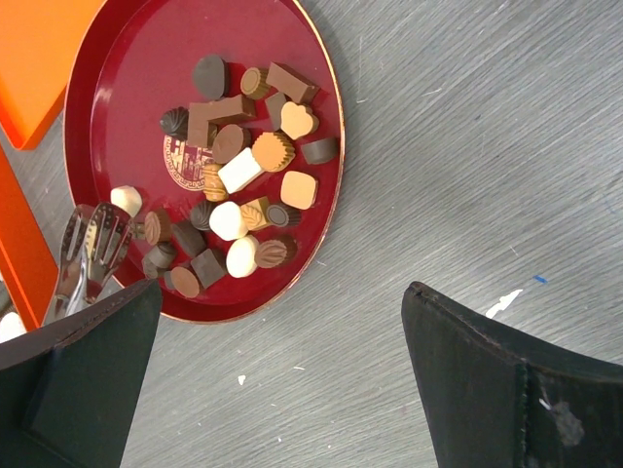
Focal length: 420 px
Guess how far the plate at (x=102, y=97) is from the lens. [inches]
16

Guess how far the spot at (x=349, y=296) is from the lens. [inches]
13

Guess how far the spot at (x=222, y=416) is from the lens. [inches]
16

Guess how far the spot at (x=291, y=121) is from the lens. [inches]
12

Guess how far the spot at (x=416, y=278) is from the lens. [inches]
12

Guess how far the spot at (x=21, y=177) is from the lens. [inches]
19

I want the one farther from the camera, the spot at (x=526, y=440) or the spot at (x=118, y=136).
spot at (x=118, y=136)

